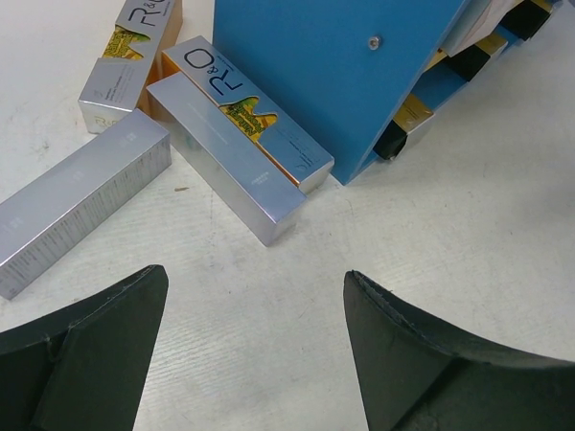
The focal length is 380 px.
Which way along the image's horizontal axis does the silver foil-faced toothpaste box at (x=148, y=26) need to go to meet the long silver cardboard toothpaste box at (x=24, y=235)? Reply with left or right. left
From the camera's point of view, does the silver foil-faced toothpaste box at (x=148, y=26) need to move closer or farther to get to the long silver cardboard toothpaste box at (x=24, y=235)? closer
In the image, is the long silver cardboard toothpaste box at (x=24, y=235) down or up with respect to the silver foil-faced toothpaste box at (x=148, y=26)? down
